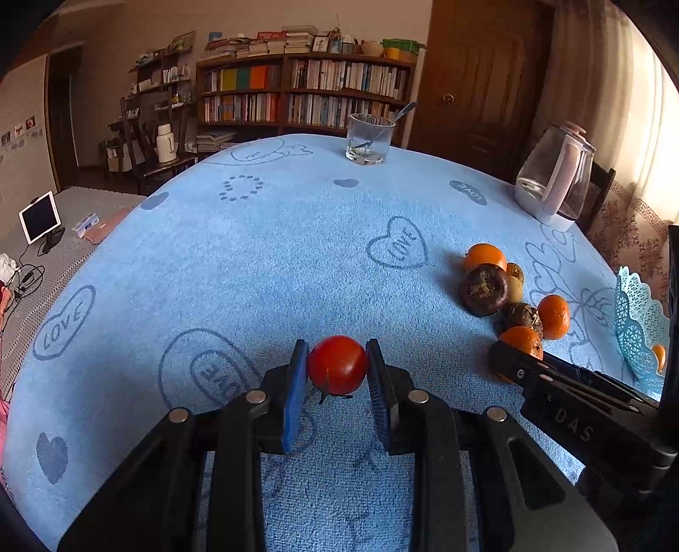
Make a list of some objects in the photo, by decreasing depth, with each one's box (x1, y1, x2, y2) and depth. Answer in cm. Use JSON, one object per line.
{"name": "wooden chair", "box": [121, 90, 197, 195], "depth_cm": 124.3}
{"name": "white thermos", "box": [156, 124, 177, 163], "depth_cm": 121.1}
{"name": "clear drinking glass", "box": [345, 113, 396, 165], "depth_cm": 36.9}

